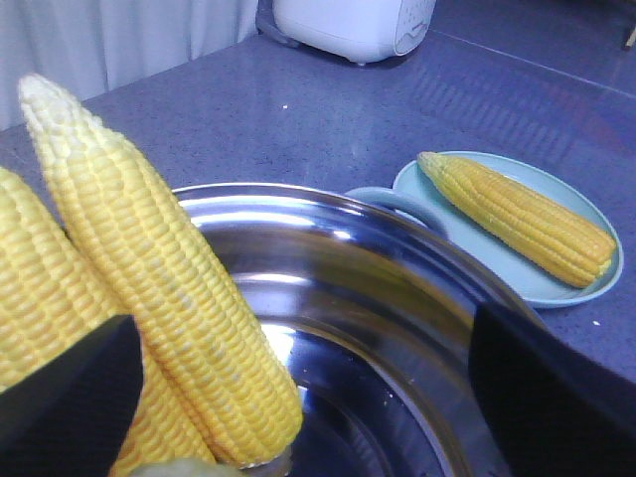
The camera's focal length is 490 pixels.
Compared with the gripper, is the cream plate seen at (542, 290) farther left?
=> no
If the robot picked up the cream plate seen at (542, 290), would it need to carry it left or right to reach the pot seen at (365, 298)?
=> left
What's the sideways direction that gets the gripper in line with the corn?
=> right
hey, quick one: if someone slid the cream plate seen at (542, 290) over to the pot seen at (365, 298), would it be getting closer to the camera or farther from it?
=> closer
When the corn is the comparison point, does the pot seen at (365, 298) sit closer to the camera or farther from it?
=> closer
